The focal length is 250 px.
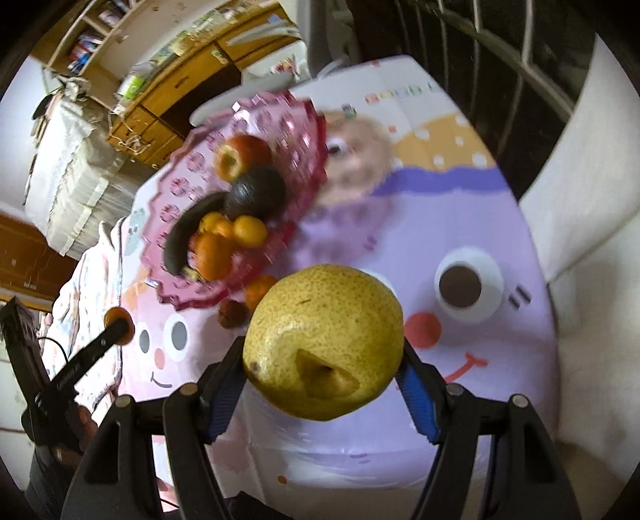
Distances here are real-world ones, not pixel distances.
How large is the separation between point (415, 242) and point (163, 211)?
0.326 m

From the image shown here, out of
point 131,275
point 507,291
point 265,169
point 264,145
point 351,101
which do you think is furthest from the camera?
point 131,275

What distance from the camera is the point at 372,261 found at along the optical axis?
221 mm

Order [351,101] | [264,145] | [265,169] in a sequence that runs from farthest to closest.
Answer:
[351,101] → [264,145] → [265,169]

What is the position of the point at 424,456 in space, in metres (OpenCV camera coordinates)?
(0.094, 0.165, 0.163)

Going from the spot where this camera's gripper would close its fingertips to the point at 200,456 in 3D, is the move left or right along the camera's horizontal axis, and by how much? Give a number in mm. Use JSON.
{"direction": "left", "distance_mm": 33}

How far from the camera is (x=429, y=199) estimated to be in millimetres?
212

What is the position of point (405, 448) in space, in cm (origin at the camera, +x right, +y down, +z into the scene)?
(7.6, 15.7, 17.2)

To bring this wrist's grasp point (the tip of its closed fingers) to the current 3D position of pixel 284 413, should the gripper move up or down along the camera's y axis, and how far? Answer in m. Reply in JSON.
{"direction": "down", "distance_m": 0.105}

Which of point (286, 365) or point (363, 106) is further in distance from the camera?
point (363, 106)

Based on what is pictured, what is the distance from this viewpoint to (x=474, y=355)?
0.171m

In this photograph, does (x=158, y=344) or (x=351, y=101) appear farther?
(x=158, y=344)

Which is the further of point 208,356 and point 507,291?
point 208,356

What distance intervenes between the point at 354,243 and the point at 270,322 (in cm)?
16.1

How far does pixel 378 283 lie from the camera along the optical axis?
0.302 feet

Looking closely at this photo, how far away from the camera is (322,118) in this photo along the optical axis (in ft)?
0.624

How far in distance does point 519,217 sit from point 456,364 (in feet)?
0.502

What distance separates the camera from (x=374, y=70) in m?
0.276

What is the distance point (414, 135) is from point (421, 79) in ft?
0.410

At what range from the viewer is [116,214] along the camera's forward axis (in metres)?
1.228

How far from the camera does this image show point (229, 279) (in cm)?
21.7

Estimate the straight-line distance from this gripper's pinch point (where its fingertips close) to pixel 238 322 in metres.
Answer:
0.150

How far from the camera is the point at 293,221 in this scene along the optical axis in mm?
179

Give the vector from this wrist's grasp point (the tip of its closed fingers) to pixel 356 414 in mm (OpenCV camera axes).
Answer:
(31, 90, 66)

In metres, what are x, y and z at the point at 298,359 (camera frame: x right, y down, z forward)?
(-0.008, 0.030, 0.082)

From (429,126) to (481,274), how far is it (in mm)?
179

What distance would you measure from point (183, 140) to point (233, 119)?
1.139 meters
